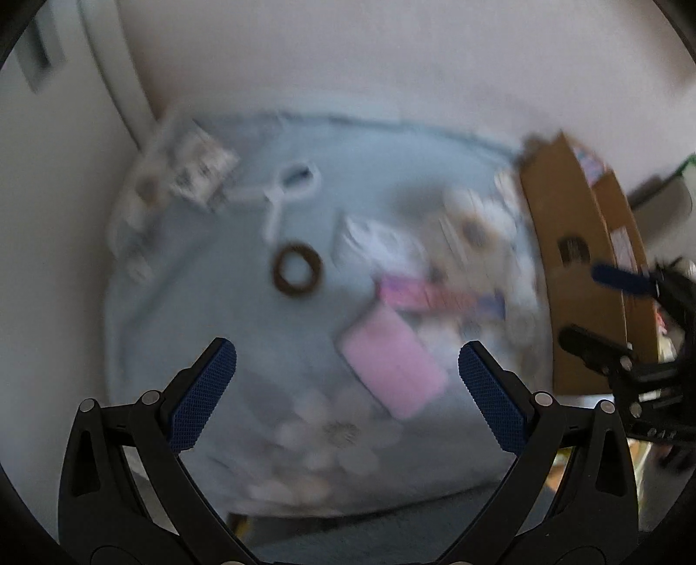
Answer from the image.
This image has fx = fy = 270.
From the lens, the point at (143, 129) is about 24.2 cm away.
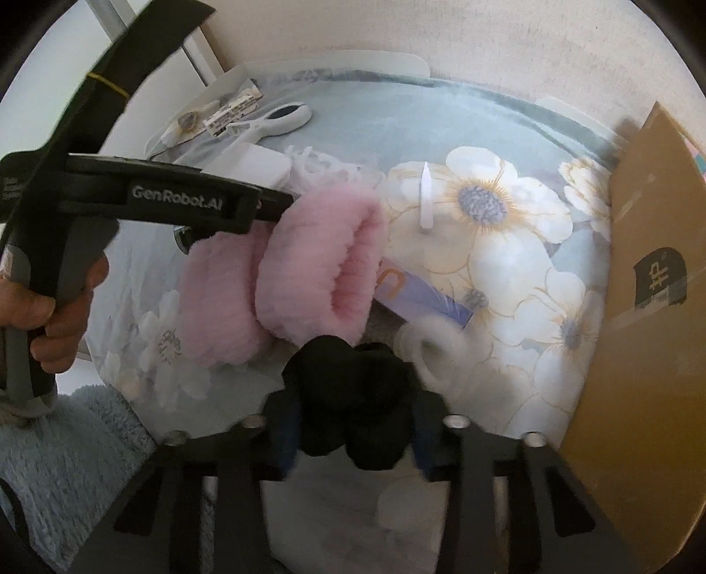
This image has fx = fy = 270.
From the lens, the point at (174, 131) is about 22.9 cm away.
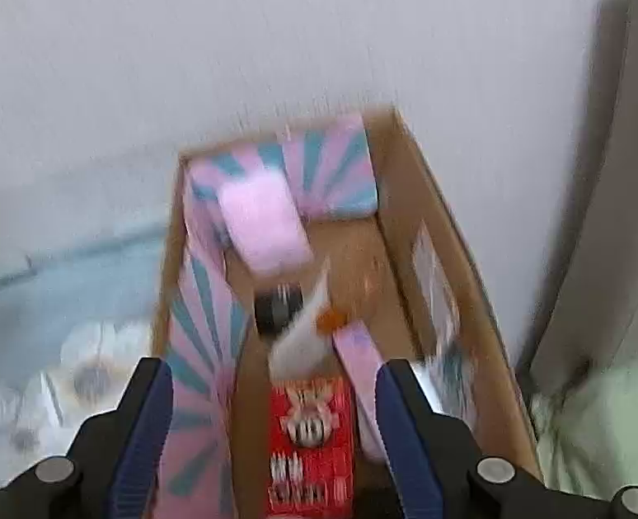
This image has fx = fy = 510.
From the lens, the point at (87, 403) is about 35.0 cm away.
